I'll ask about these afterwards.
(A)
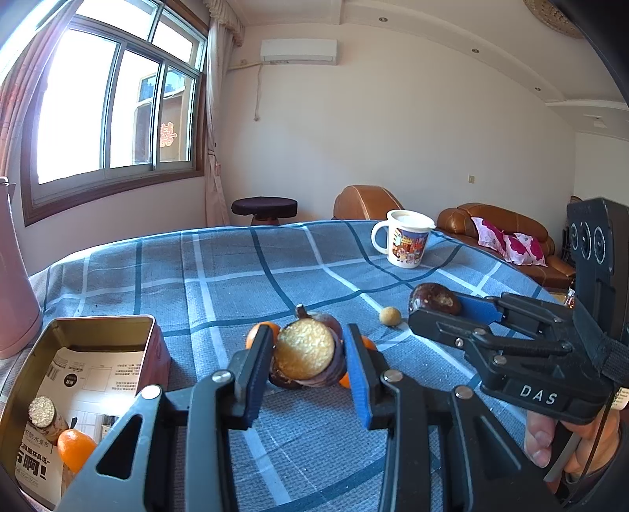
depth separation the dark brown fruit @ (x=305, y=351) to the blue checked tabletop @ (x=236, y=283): 0.23 m.
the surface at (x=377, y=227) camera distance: 0.47 m.
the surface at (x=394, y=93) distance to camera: 1.91 m.
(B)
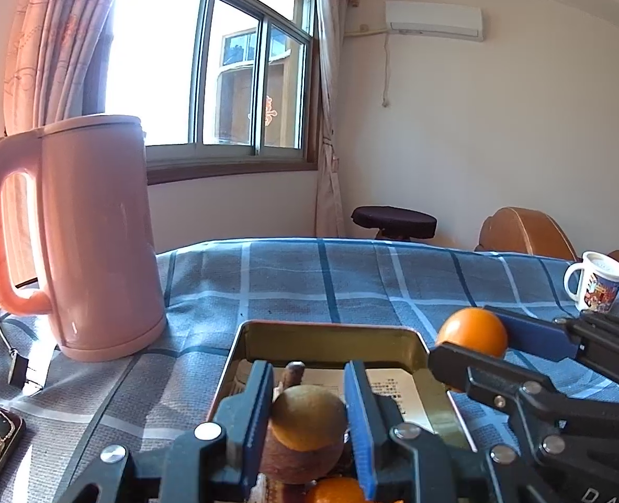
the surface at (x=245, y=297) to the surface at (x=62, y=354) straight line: 0.22 m.
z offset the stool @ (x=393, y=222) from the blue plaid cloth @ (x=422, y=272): 1.61 m.
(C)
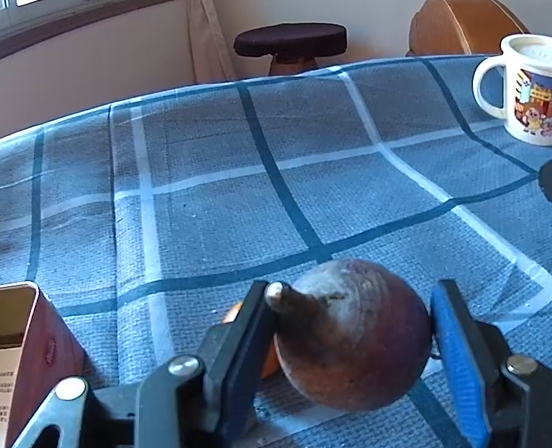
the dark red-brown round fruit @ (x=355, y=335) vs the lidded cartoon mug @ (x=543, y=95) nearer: The dark red-brown round fruit.
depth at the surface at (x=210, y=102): 0.35 m.
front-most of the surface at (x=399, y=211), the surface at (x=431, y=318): The surface at (x=431, y=318).
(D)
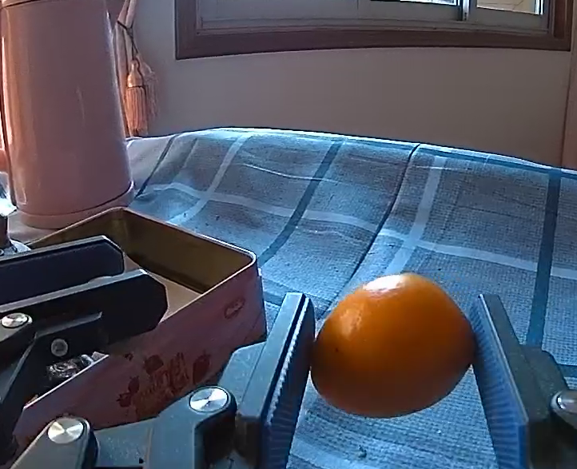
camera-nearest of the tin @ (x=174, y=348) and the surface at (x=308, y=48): The tin @ (x=174, y=348).
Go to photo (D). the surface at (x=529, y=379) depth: 0.08 m.
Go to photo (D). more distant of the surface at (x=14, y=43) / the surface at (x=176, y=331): The surface at (x=14, y=43).
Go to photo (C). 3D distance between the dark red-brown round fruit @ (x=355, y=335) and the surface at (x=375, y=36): 2.42 m.
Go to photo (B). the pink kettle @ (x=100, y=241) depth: 0.24 m.
